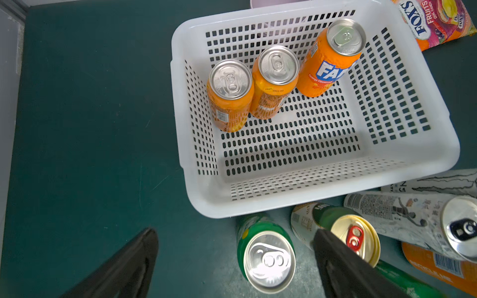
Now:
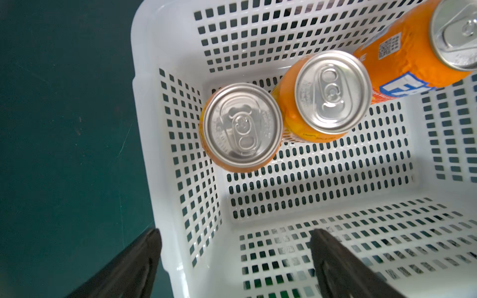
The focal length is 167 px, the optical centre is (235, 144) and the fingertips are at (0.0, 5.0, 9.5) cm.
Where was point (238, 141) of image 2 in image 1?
[228, 86]
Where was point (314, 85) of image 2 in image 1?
[269, 61]
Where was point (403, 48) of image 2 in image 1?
[318, 48]
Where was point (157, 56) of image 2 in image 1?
[184, 53]
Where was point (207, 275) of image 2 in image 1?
[208, 188]
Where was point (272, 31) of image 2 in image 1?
[251, 46]
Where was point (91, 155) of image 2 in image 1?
[124, 129]
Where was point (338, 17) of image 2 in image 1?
[290, 40]
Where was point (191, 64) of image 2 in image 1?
[201, 66]
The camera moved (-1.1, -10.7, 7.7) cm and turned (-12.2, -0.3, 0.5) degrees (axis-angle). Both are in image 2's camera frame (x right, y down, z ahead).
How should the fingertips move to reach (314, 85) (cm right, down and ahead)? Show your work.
Same point in image 1: (269, 61)
Lens distortion: small, but non-square pixels can throw off triangulation
Depth ≈ 11.7 cm
Right of the camera ≈ 5.5 cm
Down from the camera ≈ -3.9 cm
From the fingertips = (right, down, depth) − fingertips = (5.5, -3.9, 11.7) − (0.0, 5.0, 9.5) = (5.5, -8.9, 2.2) cm
Would closing now pinch that exact spot? no
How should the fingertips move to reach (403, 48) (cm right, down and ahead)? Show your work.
Same point in image 1: (318, 48)
Lens distortion: small
Without the rotation = (318, 48) rotated by (12.2, 0.3, -0.5) degrees = (332, -8)
Shift in x = 332 − 403 = -71 px
Pixels from centre = 332 − 235 = 97 px
Depth = (focal length × move right − pixels from centre × move ahead) ÷ shift = (167 × (-1.1) − 97 × 7.7) ÷ (-71) = (-183.7 − 746.9) ÷ (-71) = -930.6 ÷ (-71) = 13.1 cm
Right of the camera ≈ 13.2 cm
Down from the camera ≈ -7.0 cm
From the fingertips = (right, down, depth) − fingertips = (13.2, -7.0, 13.1) − (0.0, 5.0, 9.5) = (13.2, -12.0, 3.6) cm
Would closing now pinch that exact spot? no
